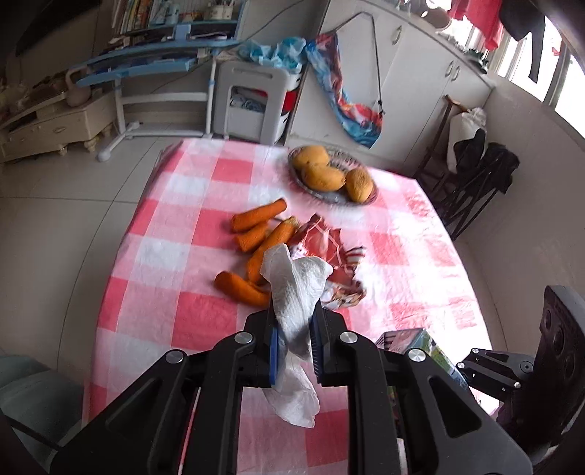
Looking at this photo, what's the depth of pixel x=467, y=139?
0.828 m.

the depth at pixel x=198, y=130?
1.136 m.

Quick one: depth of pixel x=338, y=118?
1.020 m.

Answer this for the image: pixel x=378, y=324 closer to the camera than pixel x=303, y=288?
Nope.

